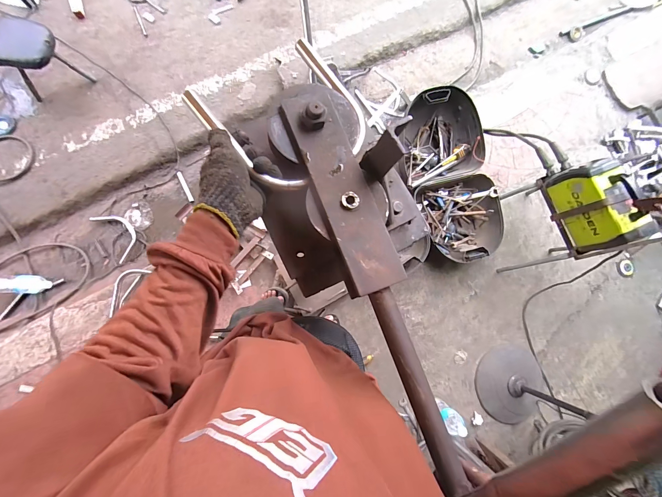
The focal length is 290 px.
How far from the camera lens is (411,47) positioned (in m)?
1.720

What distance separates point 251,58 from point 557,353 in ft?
7.188

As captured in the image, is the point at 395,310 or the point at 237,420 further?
the point at 395,310

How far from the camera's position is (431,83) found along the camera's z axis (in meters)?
1.742

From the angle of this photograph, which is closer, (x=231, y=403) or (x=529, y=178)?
(x=231, y=403)

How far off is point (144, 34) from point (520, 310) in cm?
233.3

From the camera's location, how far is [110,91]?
142.2cm

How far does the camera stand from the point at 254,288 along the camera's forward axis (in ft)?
4.284

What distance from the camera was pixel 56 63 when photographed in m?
1.376

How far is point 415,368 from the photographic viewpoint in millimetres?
364

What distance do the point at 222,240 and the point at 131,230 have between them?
1364 mm

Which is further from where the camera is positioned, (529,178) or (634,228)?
(529,178)

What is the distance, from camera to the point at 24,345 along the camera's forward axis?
3.918 ft

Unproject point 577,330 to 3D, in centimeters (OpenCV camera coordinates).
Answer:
(125.4, 41.8, 147.3)

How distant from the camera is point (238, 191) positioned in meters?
0.341

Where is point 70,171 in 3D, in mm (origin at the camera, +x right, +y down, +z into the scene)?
(-1258, -373, 1398)

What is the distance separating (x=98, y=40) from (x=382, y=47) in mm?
1480

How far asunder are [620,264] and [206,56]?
96.04 inches

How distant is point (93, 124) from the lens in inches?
55.70

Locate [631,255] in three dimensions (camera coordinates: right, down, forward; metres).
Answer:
(1.597, 0.037, 1.537)

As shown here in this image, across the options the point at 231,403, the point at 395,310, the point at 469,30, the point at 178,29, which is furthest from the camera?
the point at 469,30

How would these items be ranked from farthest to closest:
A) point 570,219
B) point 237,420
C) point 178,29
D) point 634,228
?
point 178,29 > point 570,219 > point 634,228 > point 237,420

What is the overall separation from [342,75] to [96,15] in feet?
4.195
